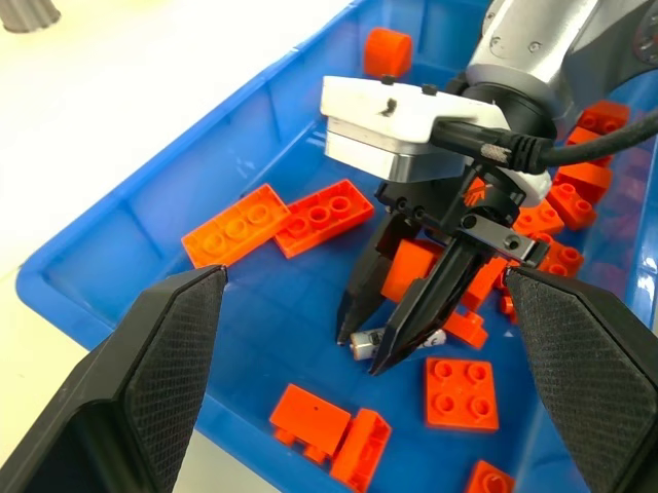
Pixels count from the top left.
Q1. If I drew a straight line from the floor among orange bricks at x=293, y=298 to the surface at x=557, y=342, how long would it be? Tell me briefly.
A1. My estimate is 15.9 centimetres.

Q2. Tell me how far into the scene the surface at x=576, y=87 sits, measured from the camera. Tell me briefly.
A2. It's 16.4 centimetres away.

Q3. For this image, determine the depth of the floor among orange bricks at x=293, y=298. Tell me briefly.
A3. Around 22.4 centimetres.

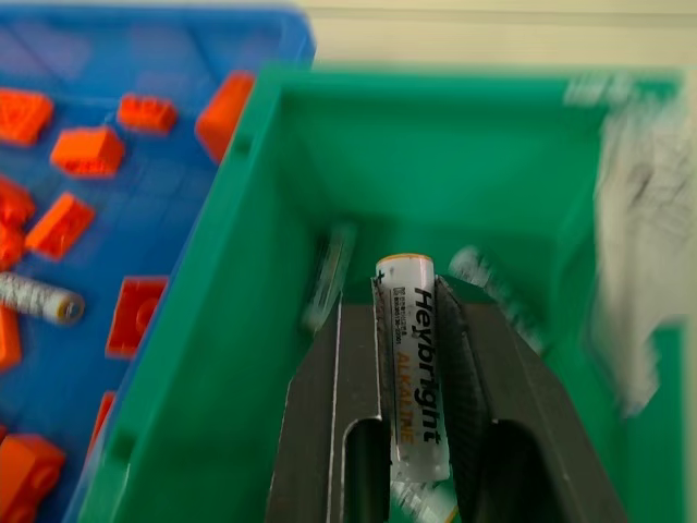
Q4. If I drew a straight line from the surface at x=309, y=125 to the white alkaline battery at x=413, y=360, how long would it be? Tell me briefly.
A4. My estimate is 9.2 centimetres.

Q5. Tell me how far into the scene the white alkaline battery at x=413, y=360 sits, measured from the camera. Tell me briefly.
A5. It's 8.7 centimetres away.

Q6. For this image, determine the depth of the surface at x=491, y=287. Tell me briefly.
A6. Around 16.6 centimetres.

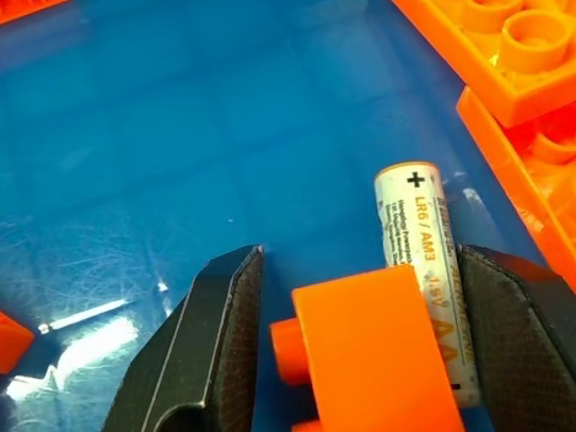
Q7. If I drew a straight line from the surface at x=334, y=306 to the battery at x=426, y=268, how long would it be? Tell me briefly.
A7. My estimate is 2.5 centimetres.

Q8. Tell me how far into the scene the battery at x=426, y=268 sits, measured from the camera. Tell me briefly.
A8. It's 9.6 centimetres away.

Q9. For this image, determine the depth of the surface at x=334, y=306. Tell me briefly.
A9. Around 8.1 centimetres.

